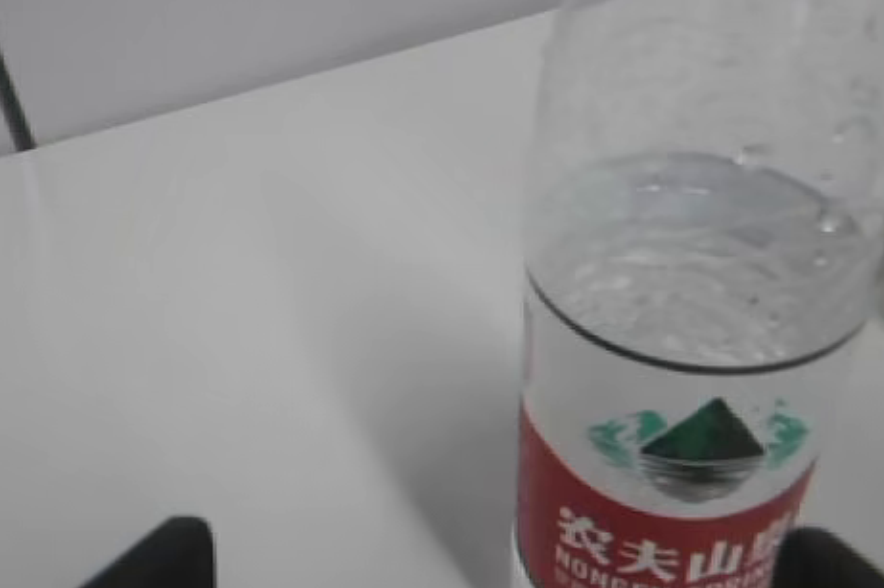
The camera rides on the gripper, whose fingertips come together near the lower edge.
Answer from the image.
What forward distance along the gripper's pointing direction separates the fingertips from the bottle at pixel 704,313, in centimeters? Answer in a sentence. The remaining forward travel before the fingers are even with the bottle at pixel 704,313 is 3.6 centimeters.
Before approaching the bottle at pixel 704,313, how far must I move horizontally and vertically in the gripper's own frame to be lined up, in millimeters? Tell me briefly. It's 32 millimeters to the right and 21 millimeters up.
